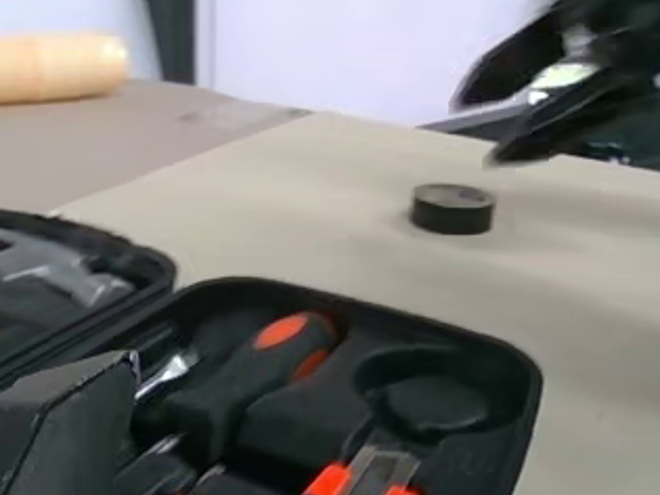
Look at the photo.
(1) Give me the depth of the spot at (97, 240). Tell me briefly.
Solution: Approximately 344 mm.
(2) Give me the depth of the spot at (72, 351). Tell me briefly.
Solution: Approximately 260 mm.
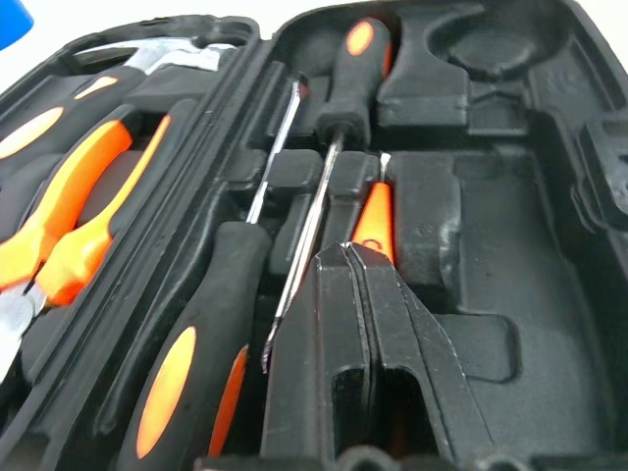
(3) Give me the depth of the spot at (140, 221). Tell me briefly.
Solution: Approximately 125 mm.
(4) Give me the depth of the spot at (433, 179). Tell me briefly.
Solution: Approximately 123 mm.
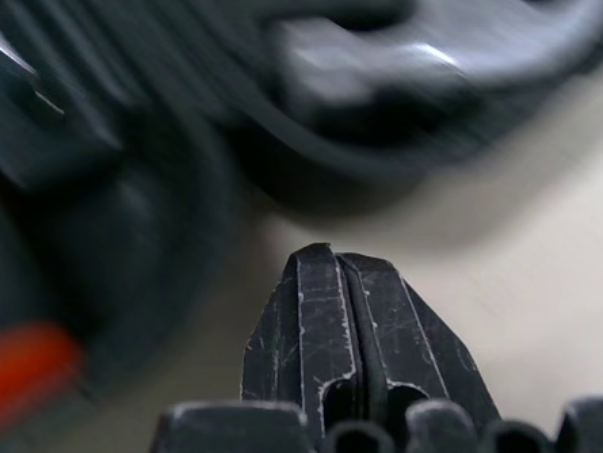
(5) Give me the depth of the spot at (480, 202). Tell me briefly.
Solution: Approximately 130 mm.
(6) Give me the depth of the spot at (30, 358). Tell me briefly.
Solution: Approximately 87 mm.
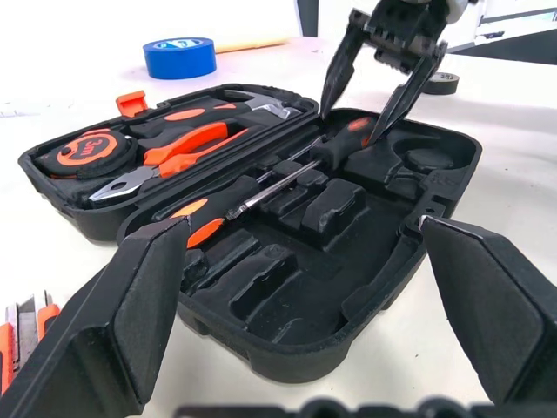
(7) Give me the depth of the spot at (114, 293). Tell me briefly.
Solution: Approximately 63 mm.
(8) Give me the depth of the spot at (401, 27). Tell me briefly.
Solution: Approximately 255 mm.
